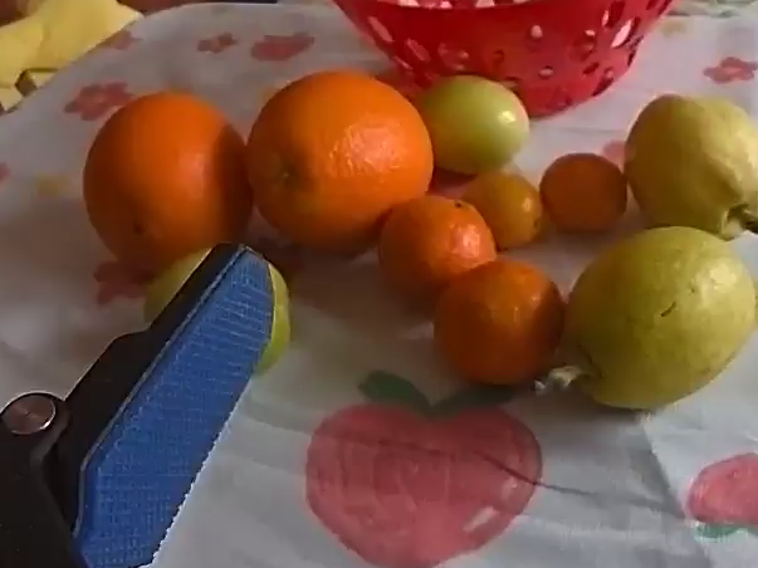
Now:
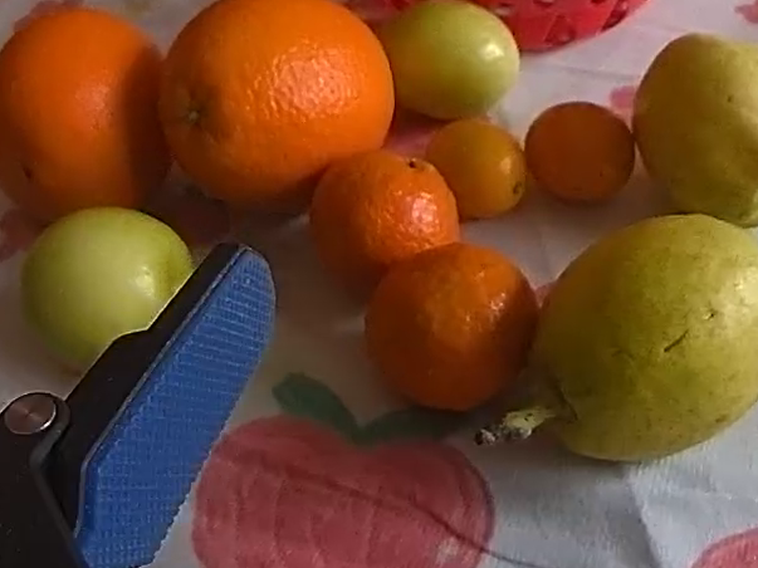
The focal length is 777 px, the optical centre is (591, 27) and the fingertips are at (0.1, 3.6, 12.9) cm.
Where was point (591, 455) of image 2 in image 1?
[612, 405]
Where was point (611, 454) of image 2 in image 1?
[627, 403]
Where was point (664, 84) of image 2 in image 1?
[646, 136]
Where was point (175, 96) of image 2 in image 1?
[267, 161]
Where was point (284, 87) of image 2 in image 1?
[358, 149]
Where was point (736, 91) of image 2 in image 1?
[703, 137]
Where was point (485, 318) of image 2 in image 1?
[528, 308]
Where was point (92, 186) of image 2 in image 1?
[197, 237]
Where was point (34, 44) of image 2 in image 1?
[136, 125]
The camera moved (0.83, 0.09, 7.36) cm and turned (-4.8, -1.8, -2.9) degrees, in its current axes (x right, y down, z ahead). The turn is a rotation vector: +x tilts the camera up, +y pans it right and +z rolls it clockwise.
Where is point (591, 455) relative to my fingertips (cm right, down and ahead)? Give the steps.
Same point in image 1: (612, 405)
Lens distortion: large, but it has little effect on this depth
Corrected for the turn = (612, 405) rotated by (4.8, 1.8, 2.9) degrees = (618, 329)
Shift in y = 329 - 455 = -126 px
Pixels from centre = 329 - 27 = 302 px
Depth = (focal length · move down - pixels from centre · move ahead) / shift = (777 · 0.09 - 302 · 7.36) / (-126) = (69.93 - 2222.72) / (-126) = -2152.79 / (-126) = 17.1 cm
Right of the camera ≈ 0.0 cm
Down from the camera ≈ 10.6 cm
From the fingertips = (right, down, depth) - fingertips = (0.0, 10.6, 17.1) - (0.1, 3.6, 12.9) = (-0.1, 7.0, 4.2) cm
Between the fingers? no
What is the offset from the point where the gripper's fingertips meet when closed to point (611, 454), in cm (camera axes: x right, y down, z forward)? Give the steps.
Same point in image 1: (627, 403)
Lens distortion: large, but it has little effect on this depth
Corrected for the turn = (627, 403) rotated by (4.8, 1.8, 2.9) degrees = (633, 328)
Shift in y = 328 - 454 = -126 px
Pixels from centre = 328 - 27 = 301 px
Depth = (focal length · move down - pixels from centre · move ahead) / shift = (777 · 0.09 - 301 · 7.36) / (-126) = (69.93 - 2215.36) / (-126) = -2145.43 / (-126) = 17.0 cm
Right of the camera ≈ 0.5 cm
Down from the camera ≈ 10.4 cm
From the fingertips = (right, down, depth) - fingertips = (0.5, 10.4, 17.0) - (0.1, 3.6, 12.9) = (0.4, 6.8, 4.1) cm
Between the fingers? no
